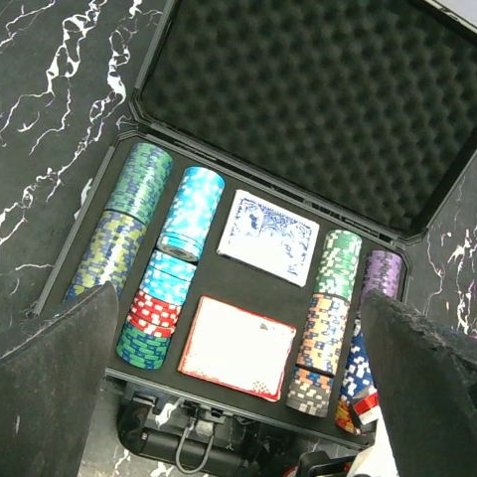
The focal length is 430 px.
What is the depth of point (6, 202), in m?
0.387
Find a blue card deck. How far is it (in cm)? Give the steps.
Location: (269, 237)
Opposite edges: (227, 220), (312, 254)
Size in pixels = sqrt((312 - 227)^2 + (254 - 220)^2) = 92 px
Physical size ≈ 8.9 cm
Distance = focal length * physical size / size in pixels = 430 * 8.9 / 92 = 41.6 cm
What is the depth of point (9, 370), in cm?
8.2
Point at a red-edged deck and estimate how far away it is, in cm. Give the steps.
Location: (237, 348)
Opposite edges: (188, 332), (286, 363)
Size in pixels = sqrt((286 - 188)^2 + (363 - 332)^2) = 103 px
Physical size ≈ 9.1 cm
Distance = focal length * physical size / size in pixels = 430 * 9.1 / 103 = 38.0 cm
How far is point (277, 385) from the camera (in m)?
0.372
